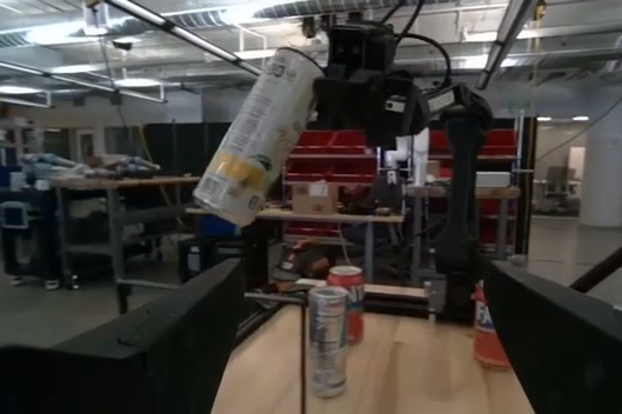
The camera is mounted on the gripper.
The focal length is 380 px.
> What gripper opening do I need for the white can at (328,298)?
1.9 inches
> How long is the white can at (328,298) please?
Looks like 5.7 inches.
